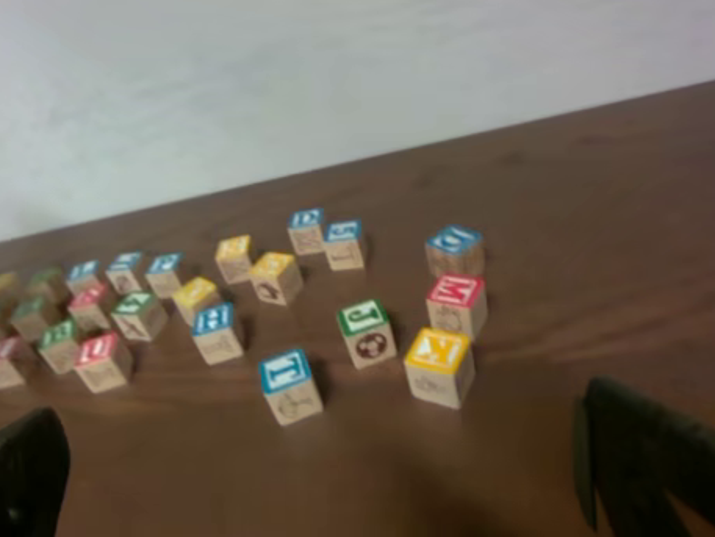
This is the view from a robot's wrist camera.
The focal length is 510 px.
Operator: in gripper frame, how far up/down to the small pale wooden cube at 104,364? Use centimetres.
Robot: 16.5cm down
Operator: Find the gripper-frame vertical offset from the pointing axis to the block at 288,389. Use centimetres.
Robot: 13.0cm down
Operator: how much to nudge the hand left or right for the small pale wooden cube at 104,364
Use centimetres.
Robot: 15.5cm to the left
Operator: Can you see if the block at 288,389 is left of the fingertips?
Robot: yes
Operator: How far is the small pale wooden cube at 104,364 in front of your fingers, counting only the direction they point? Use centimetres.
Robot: 24.1cm
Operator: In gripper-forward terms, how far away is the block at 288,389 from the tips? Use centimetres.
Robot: 17.2cm
